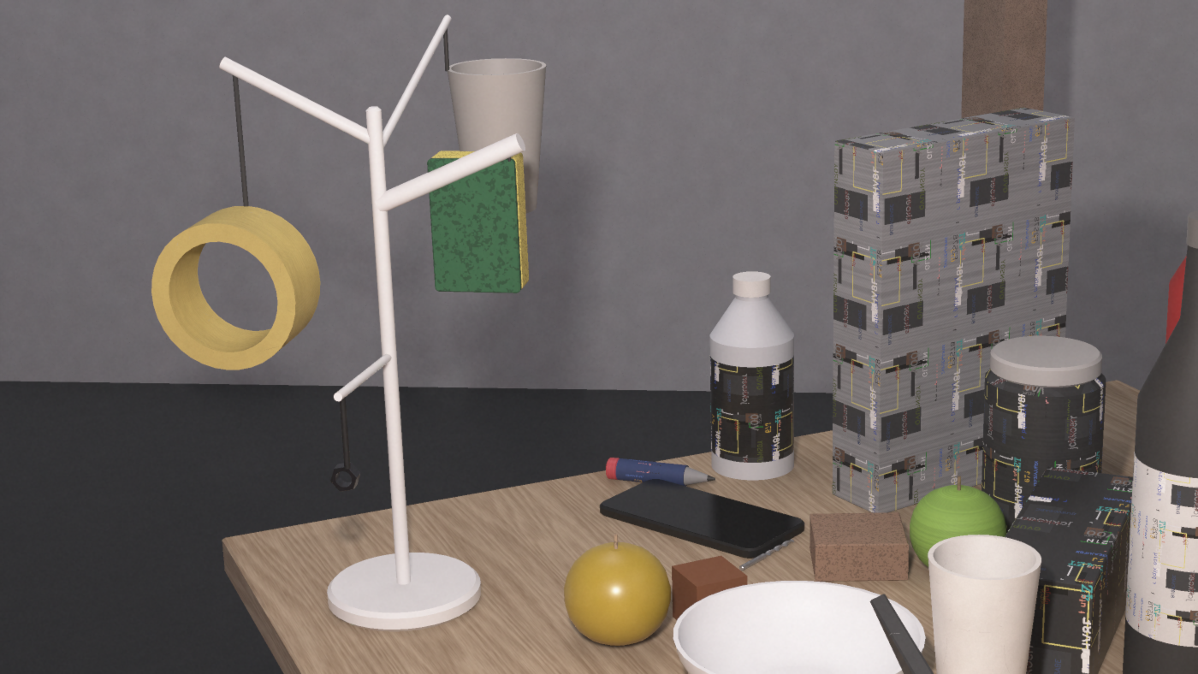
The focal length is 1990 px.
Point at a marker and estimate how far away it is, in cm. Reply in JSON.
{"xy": [654, 471], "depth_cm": 159.2}
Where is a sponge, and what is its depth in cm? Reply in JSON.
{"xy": [480, 228], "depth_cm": 130.9}
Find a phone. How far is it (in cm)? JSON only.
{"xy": [702, 517], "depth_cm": 151.0}
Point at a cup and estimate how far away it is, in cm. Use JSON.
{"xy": [501, 109], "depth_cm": 145.1}
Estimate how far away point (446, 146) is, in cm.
412.3
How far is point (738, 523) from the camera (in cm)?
149.7
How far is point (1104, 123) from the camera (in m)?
3.936
